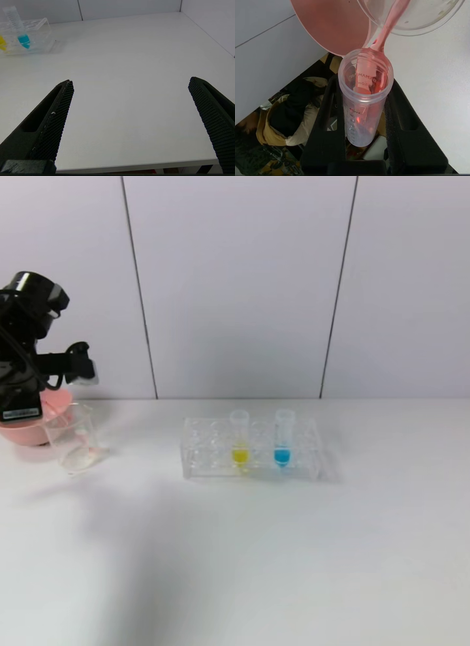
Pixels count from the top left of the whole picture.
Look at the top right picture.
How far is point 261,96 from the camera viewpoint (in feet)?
1.955

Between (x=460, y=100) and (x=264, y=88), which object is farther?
(x=264, y=88)

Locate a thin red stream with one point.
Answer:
(392, 17)

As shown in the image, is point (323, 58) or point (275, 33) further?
point (323, 58)

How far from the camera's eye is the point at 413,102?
0.344 meters

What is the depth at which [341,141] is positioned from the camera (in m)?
0.075

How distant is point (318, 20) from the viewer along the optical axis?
27.5 centimetres

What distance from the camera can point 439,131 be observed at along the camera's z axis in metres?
0.349

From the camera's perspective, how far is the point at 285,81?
66.9 cm

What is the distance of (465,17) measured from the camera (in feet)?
0.620

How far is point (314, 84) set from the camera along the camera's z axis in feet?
3.679

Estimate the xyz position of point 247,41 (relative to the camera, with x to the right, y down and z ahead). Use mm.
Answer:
(-223, -99, 348)

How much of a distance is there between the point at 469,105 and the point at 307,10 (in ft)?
0.962

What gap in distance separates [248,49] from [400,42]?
0.322 metres

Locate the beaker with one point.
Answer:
(418,17)

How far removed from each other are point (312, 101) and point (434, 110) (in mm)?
869

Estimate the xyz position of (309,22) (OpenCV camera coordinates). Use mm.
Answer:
(-70, -107, 271)

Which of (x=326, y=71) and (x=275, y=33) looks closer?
(x=275, y=33)

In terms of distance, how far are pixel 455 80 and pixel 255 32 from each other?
1.258ft
